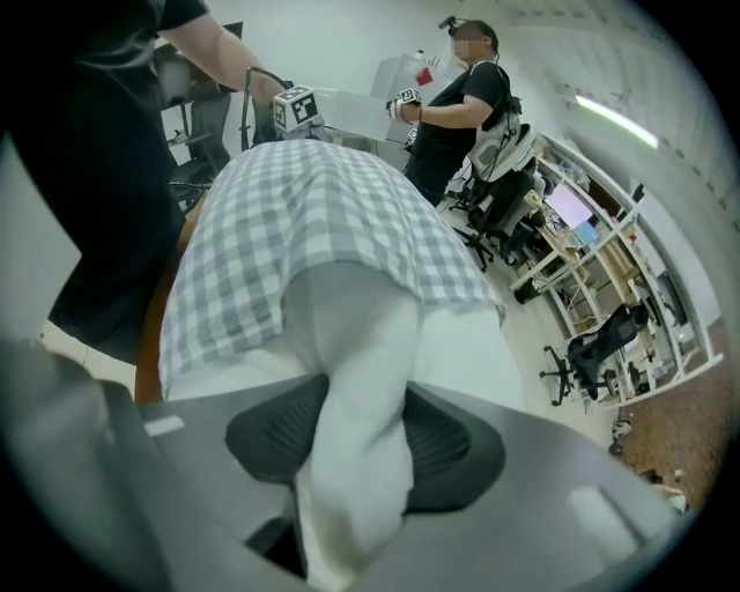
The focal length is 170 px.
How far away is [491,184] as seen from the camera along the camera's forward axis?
1487 millimetres

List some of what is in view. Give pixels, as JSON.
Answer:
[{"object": "white pillow", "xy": [352, 380]}, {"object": "checked case", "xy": [302, 220]}]
